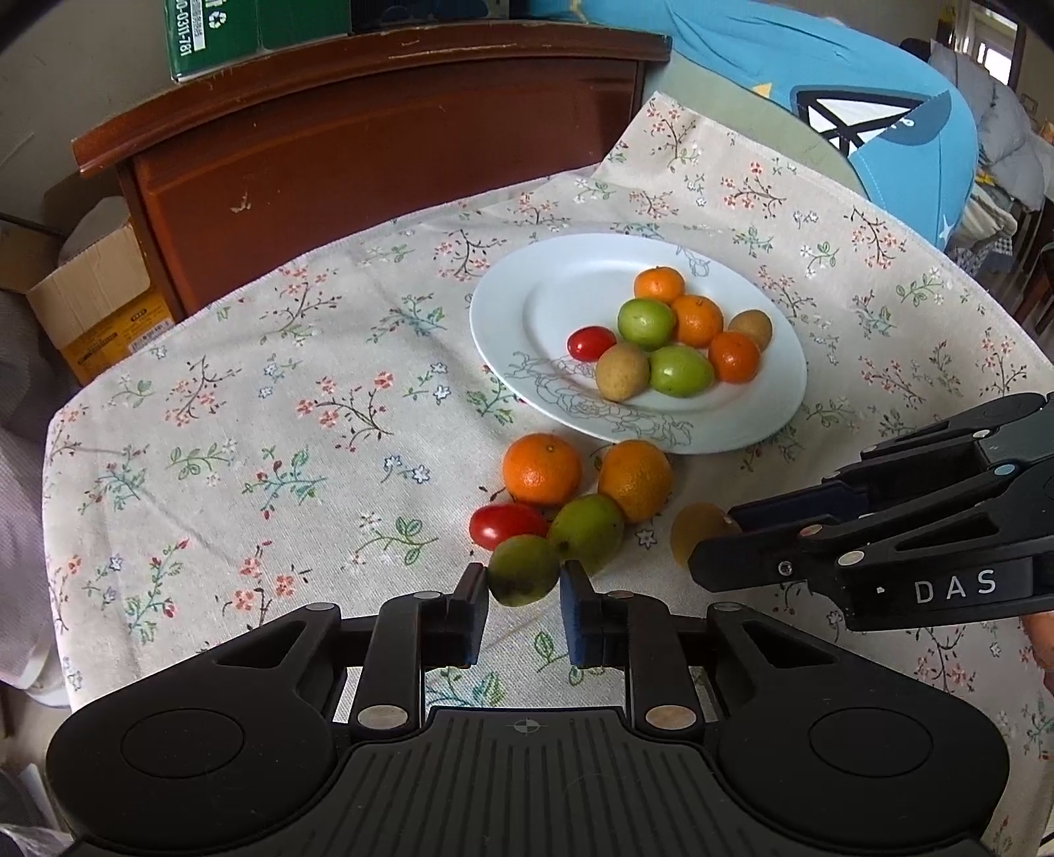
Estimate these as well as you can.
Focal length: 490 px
1. what depth is the green fruit at pixel (x=587, y=531) at
Answer in a sentence.
Seen from the camera, the green fruit at pixel (x=587, y=531) lies at a depth of 18.2 centimeters.
2. Find the true width of the orange at pixel (x=539, y=465). Answer in a sentence.
The true width of the orange at pixel (x=539, y=465) is 3.3 centimeters.
